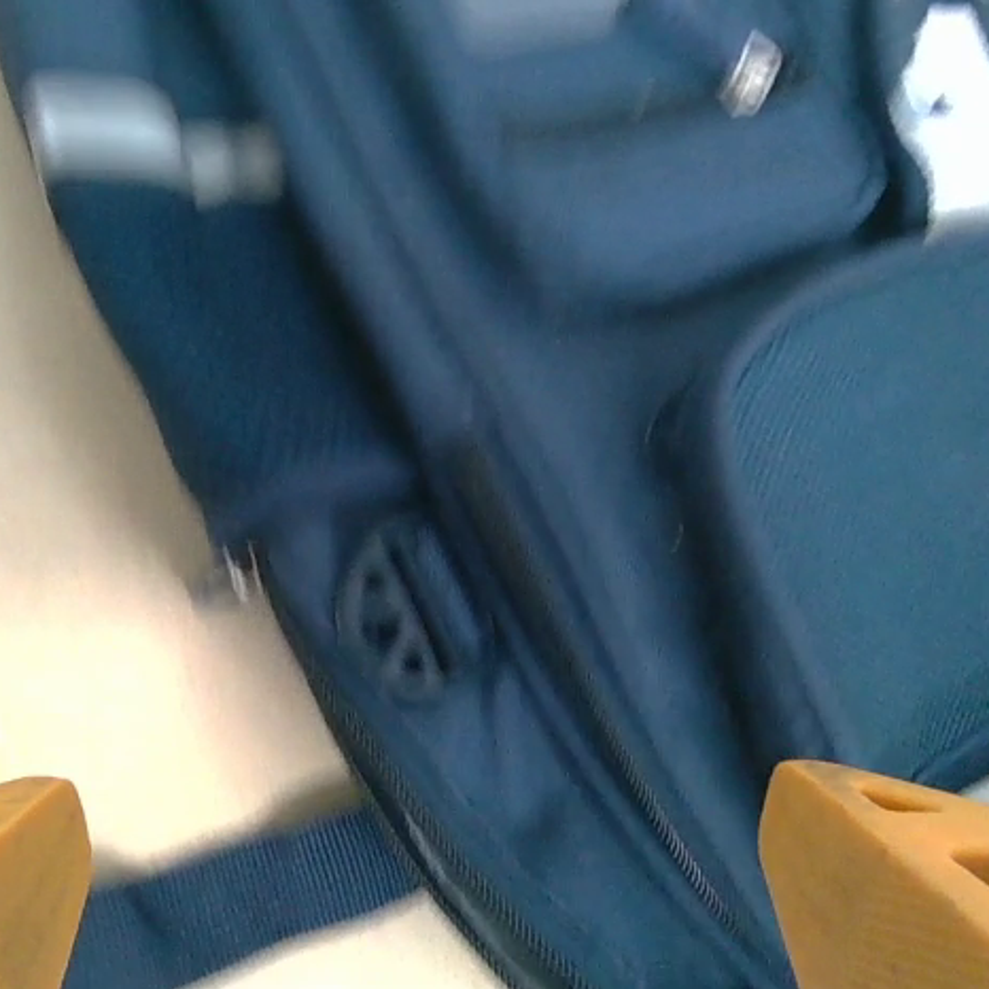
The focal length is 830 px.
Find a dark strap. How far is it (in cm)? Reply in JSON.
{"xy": [230, 903], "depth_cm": 16.4}
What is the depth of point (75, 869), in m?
0.092
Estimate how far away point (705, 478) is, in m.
0.155
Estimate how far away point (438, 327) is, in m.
0.154
